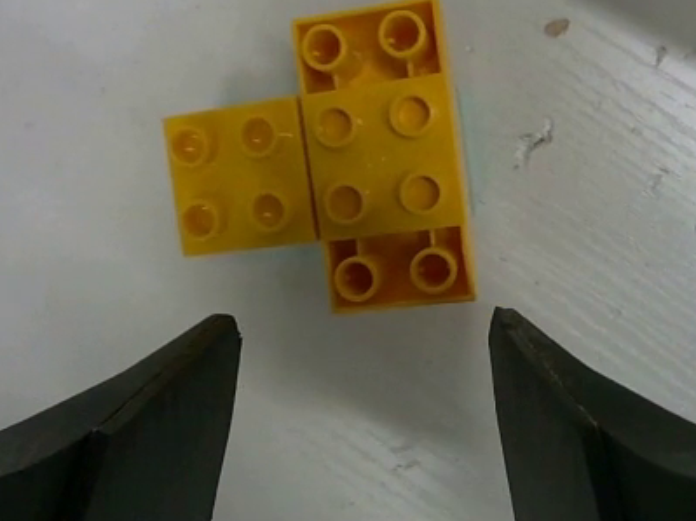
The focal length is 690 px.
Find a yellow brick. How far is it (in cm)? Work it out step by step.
Location: (238, 159)
Edges: (229, 108), (249, 247)
Apparent size = sqrt((249 - 229)^2 + (247 - 108)^2) = 140 px
True size ≈ 3.0 cm
Depth = focal length * true size / apparent size = 690 * 3.0 / 140 = 14.8 cm
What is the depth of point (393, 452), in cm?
17.8
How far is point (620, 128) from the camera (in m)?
0.161
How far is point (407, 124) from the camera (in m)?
0.141
